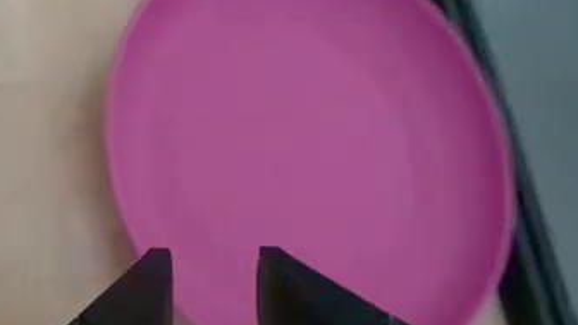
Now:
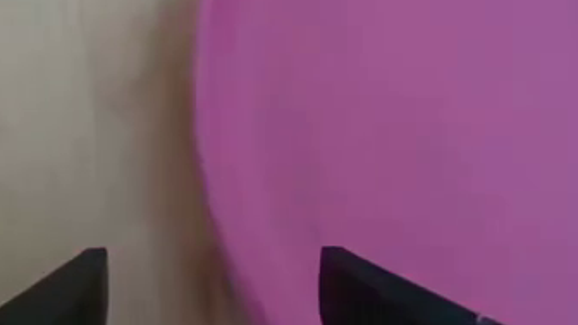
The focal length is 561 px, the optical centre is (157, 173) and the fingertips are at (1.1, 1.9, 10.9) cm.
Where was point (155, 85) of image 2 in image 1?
[81, 138]
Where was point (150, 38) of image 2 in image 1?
[77, 107]
